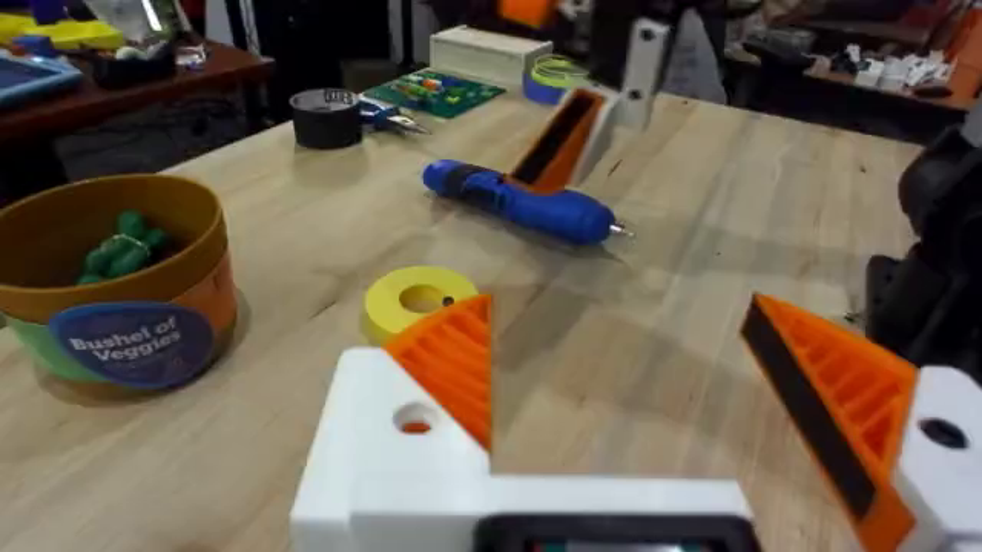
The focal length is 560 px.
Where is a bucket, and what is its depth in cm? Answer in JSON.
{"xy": [131, 330], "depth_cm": 31.9}
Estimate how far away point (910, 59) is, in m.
1.622
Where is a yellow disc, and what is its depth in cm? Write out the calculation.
Location: (415, 290)
Endpoints: (362, 321), (454, 272)
Size in pixels = √((454 - 362)² + (321 - 272)²) = 104 px
True size ≈ 8.6 cm
Distance = focal length · true size / size in pixels = 560 · 8.6 / 104 = 46.3 cm
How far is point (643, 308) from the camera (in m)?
0.459
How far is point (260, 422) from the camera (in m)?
0.350
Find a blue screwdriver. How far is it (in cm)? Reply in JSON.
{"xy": [563, 213], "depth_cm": 51.6}
